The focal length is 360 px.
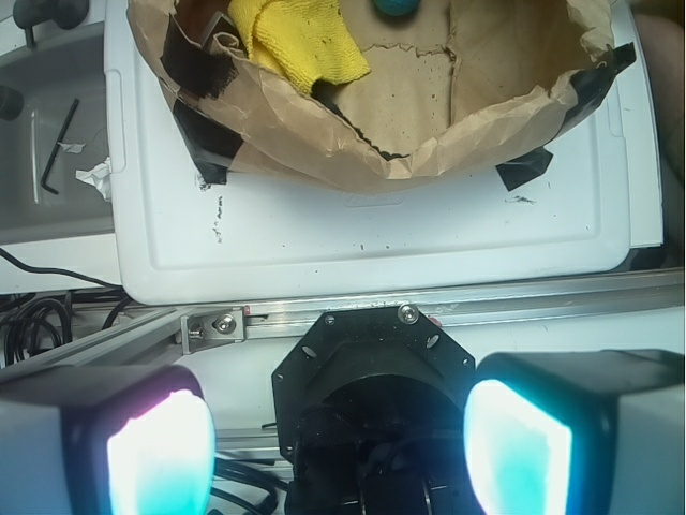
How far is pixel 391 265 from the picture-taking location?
28.0 centimetres

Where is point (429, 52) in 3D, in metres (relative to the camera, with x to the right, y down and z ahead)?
(0.083, -0.168, 0.274)

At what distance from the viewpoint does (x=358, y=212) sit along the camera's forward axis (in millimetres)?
283

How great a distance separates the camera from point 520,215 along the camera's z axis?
10.95 inches

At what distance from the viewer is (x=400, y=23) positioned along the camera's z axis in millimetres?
275

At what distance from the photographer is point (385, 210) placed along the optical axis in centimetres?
28.2

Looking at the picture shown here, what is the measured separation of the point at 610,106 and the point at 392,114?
0.19m

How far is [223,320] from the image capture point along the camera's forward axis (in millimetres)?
283

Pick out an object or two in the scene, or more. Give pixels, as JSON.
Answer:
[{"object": "white worktop", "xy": [408, 236]}]

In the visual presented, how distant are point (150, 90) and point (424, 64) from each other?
23.0cm

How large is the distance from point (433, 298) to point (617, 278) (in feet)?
0.51

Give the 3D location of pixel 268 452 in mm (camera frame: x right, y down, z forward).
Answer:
(-48, 159, 292)

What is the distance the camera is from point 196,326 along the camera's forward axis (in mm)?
281

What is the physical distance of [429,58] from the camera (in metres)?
0.27

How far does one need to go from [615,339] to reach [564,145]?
16.7 centimetres
